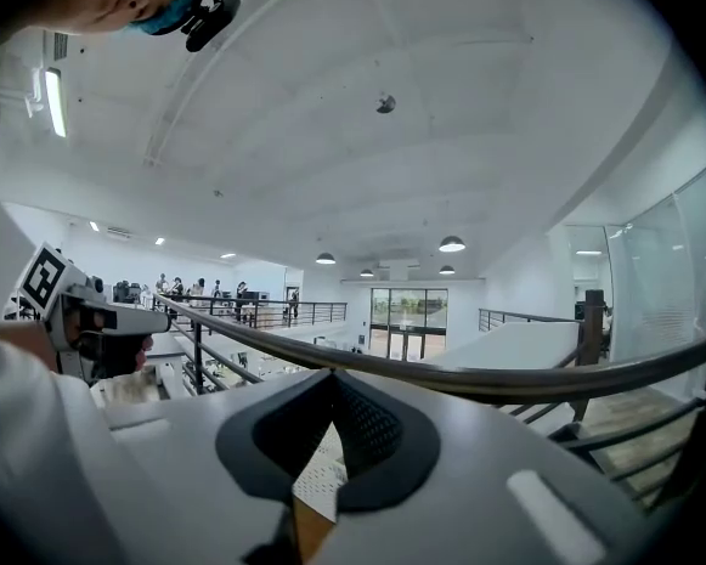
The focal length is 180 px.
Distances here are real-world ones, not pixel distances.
**Question:** Now find how far the point at x=314, y=174 is from the point at x=491, y=349.
**Answer:** 4.02 m

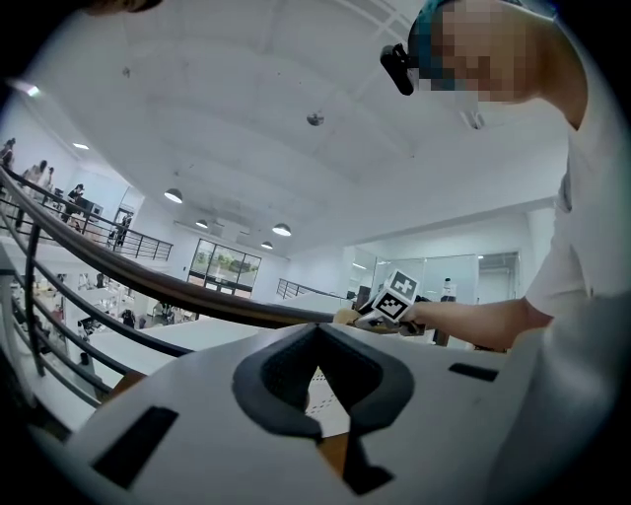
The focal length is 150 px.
**Question:** Now find how far the point at x=365, y=142 is from the point at x=185, y=217.
**Answer:** 7.63 m

